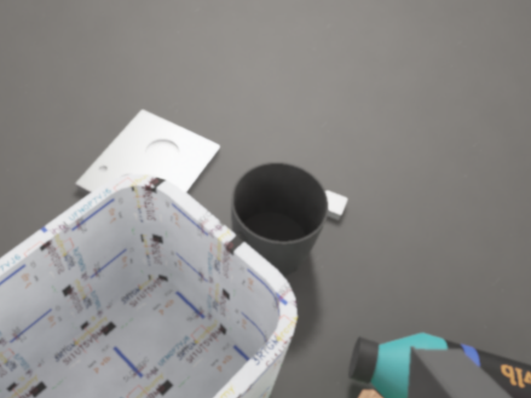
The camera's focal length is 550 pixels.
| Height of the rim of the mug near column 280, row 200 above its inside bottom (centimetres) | 6.4 |
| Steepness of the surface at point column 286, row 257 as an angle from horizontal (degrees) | 86 |
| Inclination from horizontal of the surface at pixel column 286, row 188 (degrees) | 86 |
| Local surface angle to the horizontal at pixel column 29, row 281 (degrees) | 90 |
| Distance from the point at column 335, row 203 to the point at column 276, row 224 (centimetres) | 5.6 |
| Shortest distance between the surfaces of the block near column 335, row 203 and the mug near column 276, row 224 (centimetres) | 2.2 |
